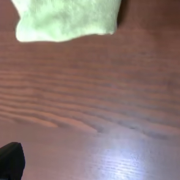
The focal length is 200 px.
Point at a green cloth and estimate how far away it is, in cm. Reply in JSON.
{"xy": [68, 5], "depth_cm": 25.9}
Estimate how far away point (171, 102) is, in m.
0.249
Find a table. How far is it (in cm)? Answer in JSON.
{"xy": [172, 82], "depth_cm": 24.9}
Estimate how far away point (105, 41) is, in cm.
27.1
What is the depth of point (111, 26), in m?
0.251
